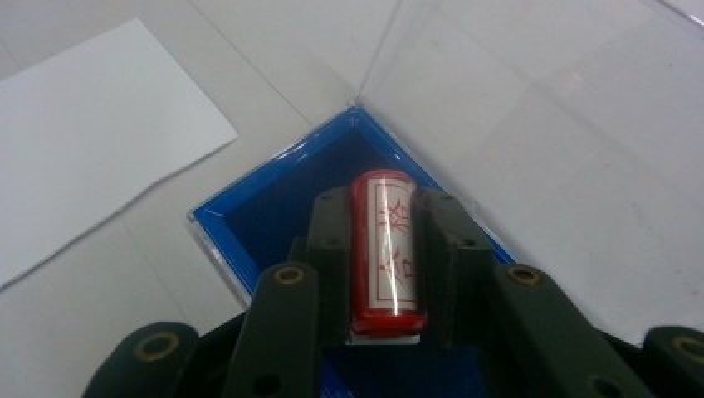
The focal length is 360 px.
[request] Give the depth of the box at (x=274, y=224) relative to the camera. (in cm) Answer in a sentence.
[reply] The box at (x=274, y=224) appears at a camera distance of 13.8 cm.
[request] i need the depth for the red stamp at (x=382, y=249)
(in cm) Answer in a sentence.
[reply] Seen from the camera, the red stamp at (x=382, y=249) lies at a depth of 8.7 cm.
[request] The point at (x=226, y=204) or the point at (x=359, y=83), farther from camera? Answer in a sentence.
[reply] Given the point at (x=226, y=204) and the point at (x=359, y=83), the farther one from the lens is the point at (x=359, y=83).
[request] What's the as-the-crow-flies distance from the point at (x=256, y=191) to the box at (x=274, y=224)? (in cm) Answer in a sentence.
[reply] A string stretched from the point at (x=256, y=191) to the box at (x=274, y=224) would measure 1.6 cm.
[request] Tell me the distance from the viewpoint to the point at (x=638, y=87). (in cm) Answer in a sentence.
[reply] The picture puts the point at (x=638, y=87) at a depth of 19.4 cm.
